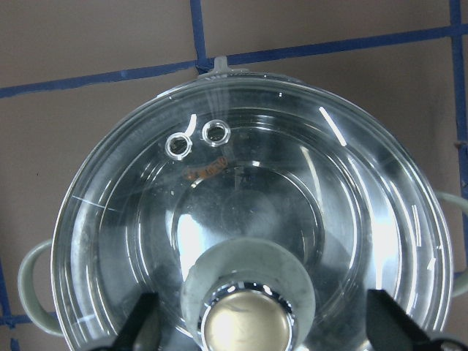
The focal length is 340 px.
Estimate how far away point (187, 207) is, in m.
0.301
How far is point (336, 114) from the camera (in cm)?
20.2
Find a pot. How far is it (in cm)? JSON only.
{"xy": [232, 183], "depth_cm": 29.9}
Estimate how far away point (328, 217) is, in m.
0.290
